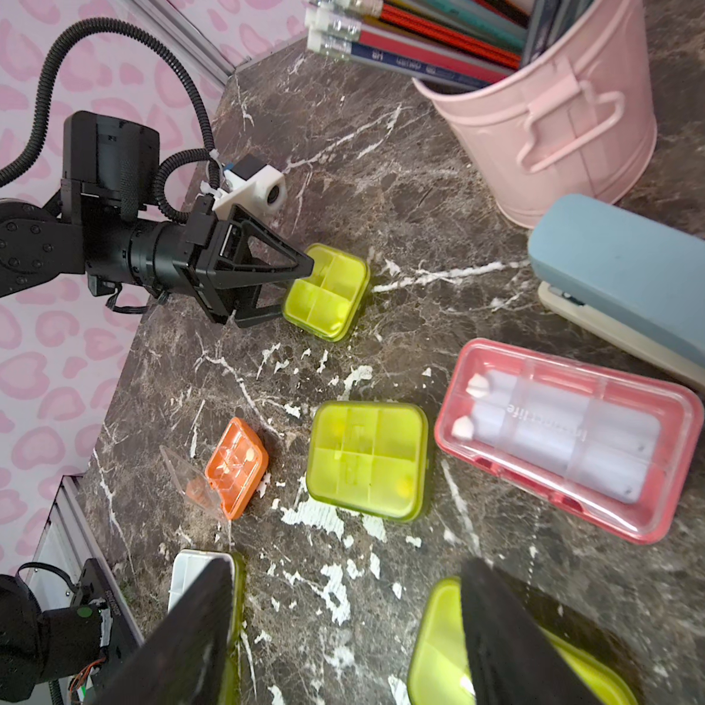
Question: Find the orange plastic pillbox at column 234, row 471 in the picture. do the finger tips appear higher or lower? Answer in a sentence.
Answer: In the picture, the finger tips appear lower than the orange plastic pillbox at column 234, row 471.

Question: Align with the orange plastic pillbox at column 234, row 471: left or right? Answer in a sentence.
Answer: For alignment with the orange plastic pillbox at column 234, row 471, the direction of travel is left.

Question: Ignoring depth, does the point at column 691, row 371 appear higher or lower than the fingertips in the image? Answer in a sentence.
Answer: In the image, the point at column 691, row 371 appears higher than the fingertips.

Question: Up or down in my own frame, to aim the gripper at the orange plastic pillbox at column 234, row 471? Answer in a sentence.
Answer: For pointing at the orange plastic pillbox at column 234, row 471, the required vertical shift in the end effector's frame is down.

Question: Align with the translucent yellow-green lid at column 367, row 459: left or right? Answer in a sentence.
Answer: For alignment with the translucent yellow-green lid at column 367, row 459, the direction of travel is right.

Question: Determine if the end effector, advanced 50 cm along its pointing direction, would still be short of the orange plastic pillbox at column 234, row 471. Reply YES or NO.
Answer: NO

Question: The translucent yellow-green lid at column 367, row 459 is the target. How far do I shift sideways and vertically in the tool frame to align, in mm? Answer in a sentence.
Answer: The sideways and vertical offset from the gripper's axis to the translucent yellow-green lid at column 367, row 459 is 16 mm to the right and 90 mm down.

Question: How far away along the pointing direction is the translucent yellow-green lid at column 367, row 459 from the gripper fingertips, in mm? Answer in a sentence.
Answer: The gripper's remaining advance to be level with the translucent yellow-green lid at column 367, row 459 is 147 mm.

